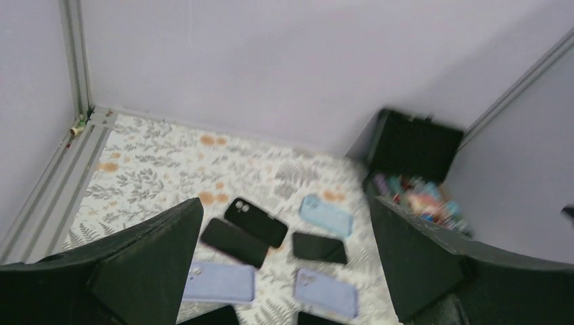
Can you estimate how wide the lilac case near <321, 291> actually is?
7.0 centimetres

Can you measure the lilac case near <321, 291> to the lavender silicone phone case near <220, 282>?
22.6 centimetres

